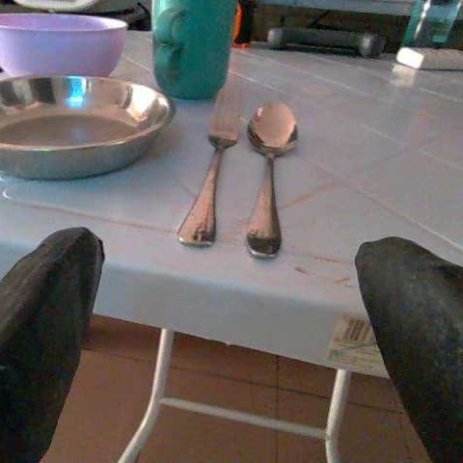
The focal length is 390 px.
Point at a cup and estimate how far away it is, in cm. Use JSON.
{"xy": [192, 29], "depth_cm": 34.0}
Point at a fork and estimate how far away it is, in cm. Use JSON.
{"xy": [197, 231], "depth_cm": 19.4}
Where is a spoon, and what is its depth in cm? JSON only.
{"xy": [271, 129], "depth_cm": 30.0}
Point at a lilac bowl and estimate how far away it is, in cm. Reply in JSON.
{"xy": [29, 43], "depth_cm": 33.1}
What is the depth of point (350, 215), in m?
0.220
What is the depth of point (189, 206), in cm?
21.6
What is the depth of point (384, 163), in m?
0.289
